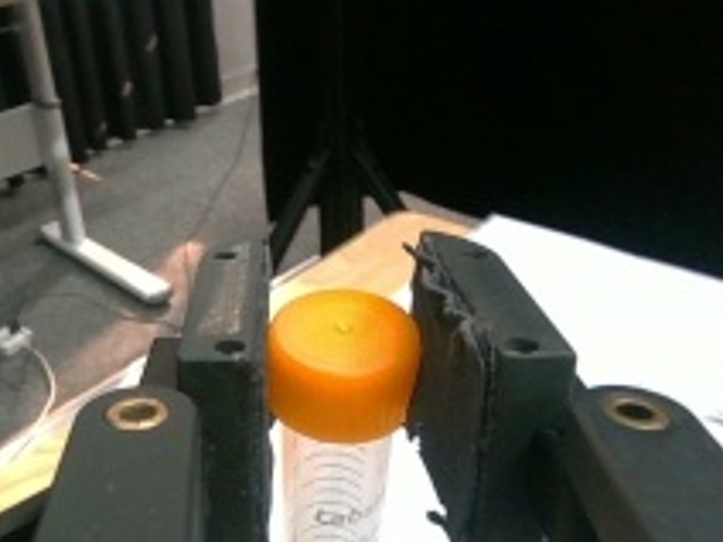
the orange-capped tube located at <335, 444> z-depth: 0.10 m.
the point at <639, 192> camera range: 1.20 m.
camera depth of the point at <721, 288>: 0.59 m.
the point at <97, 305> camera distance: 1.65 m.
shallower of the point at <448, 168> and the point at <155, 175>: The point at <448, 168>.
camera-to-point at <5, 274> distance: 1.74 m.
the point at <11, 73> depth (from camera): 1.99 m.
